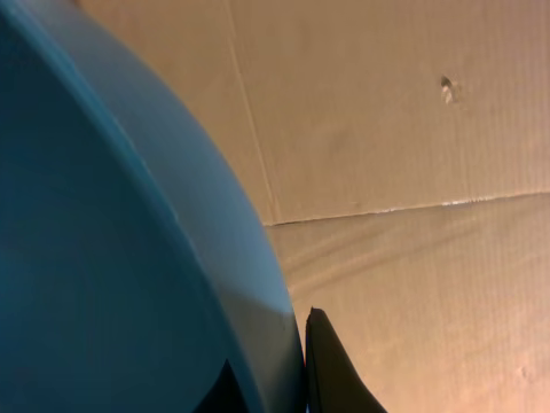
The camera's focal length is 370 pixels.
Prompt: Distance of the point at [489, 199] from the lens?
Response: 35.1 centimeters

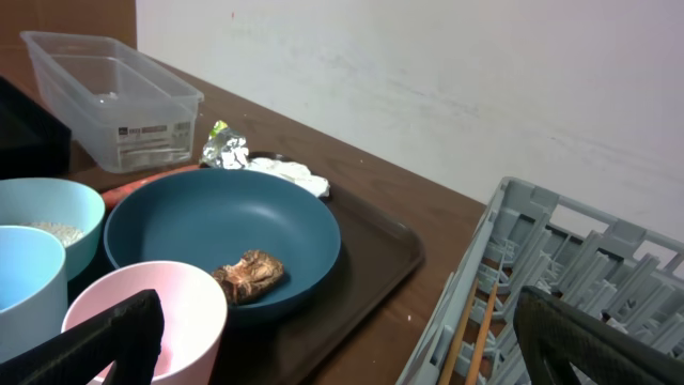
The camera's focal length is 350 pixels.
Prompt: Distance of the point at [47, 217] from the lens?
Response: 30.9 centimeters

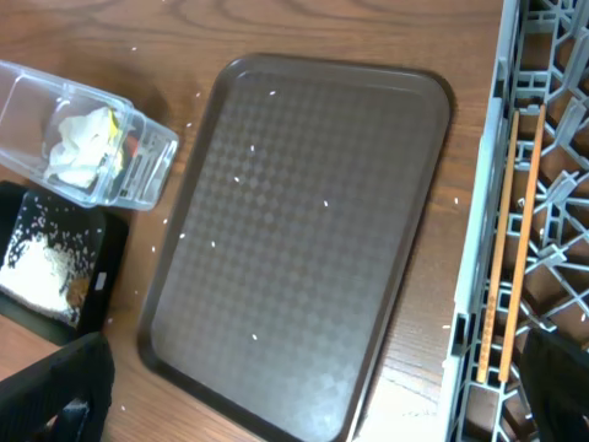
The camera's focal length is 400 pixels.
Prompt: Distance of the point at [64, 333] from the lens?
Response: 57.9 centimeters

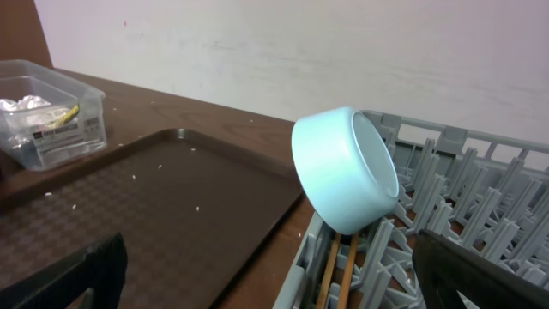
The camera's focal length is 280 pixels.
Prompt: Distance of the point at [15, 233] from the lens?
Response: 30.5 centimeters

